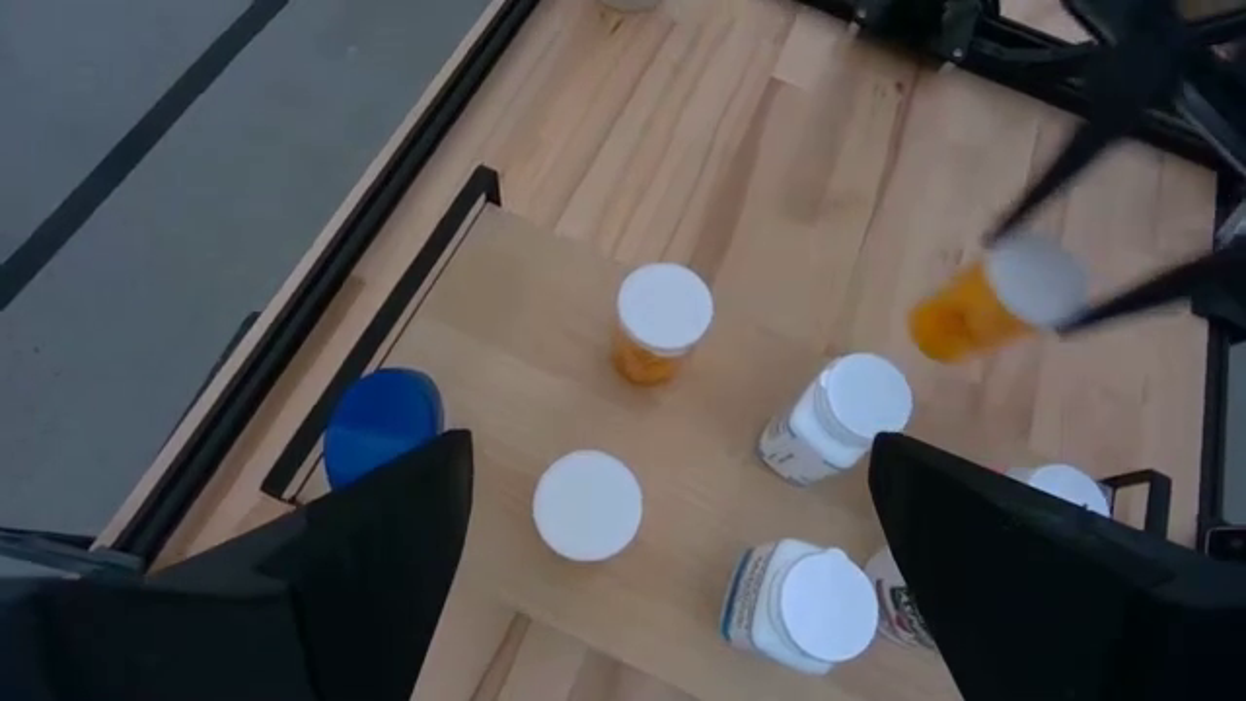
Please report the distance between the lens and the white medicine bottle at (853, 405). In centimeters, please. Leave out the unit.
27.9

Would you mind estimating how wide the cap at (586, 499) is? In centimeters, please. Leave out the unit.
4.4

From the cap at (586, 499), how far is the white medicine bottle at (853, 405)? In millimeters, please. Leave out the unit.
124

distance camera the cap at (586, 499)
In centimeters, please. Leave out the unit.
26.0

